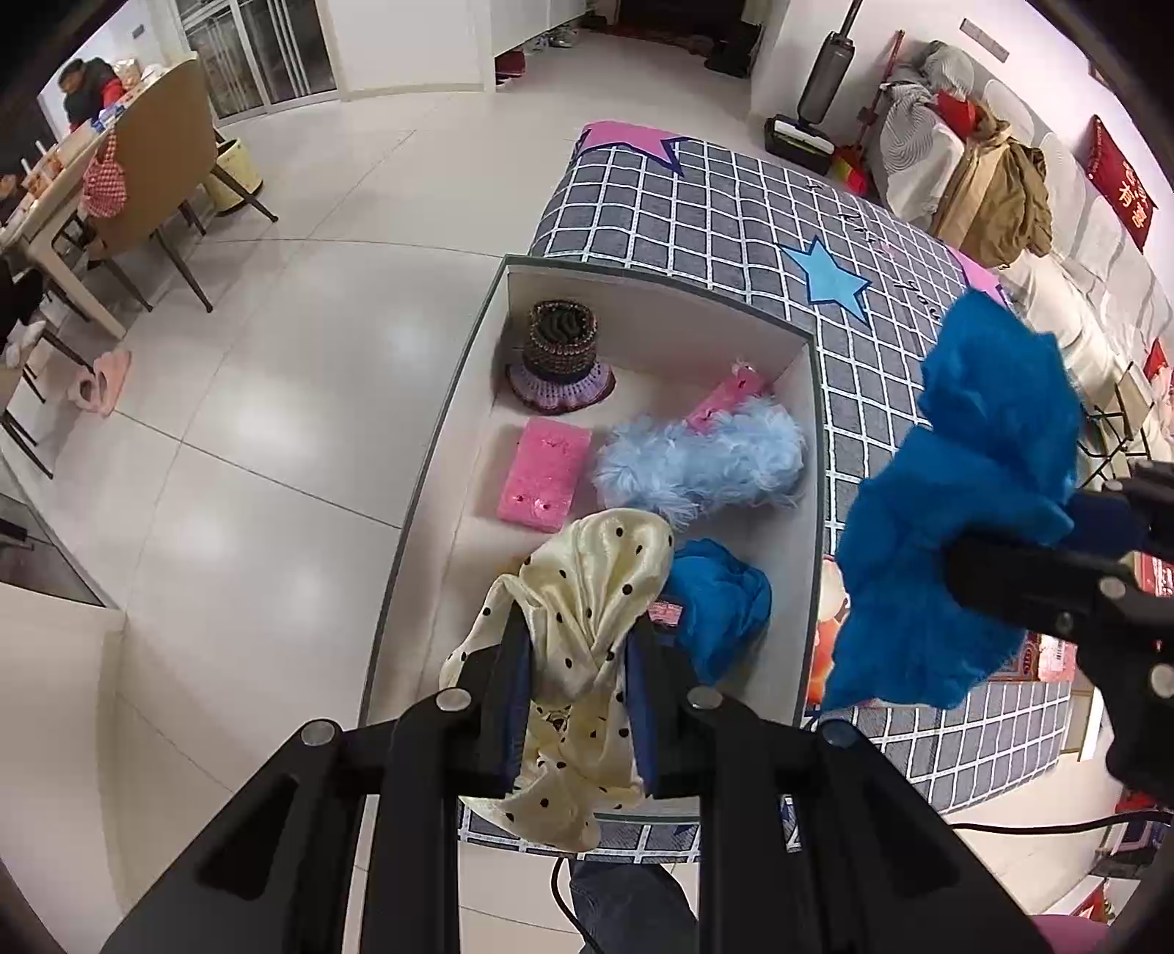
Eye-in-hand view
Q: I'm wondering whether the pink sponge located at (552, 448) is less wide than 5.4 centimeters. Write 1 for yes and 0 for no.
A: 1
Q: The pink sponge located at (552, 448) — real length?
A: approx. 7.1 centimeters
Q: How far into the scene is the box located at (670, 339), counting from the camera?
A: approx. 28.9 centimeters
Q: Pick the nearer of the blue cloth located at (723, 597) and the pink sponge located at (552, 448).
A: the blue cloth
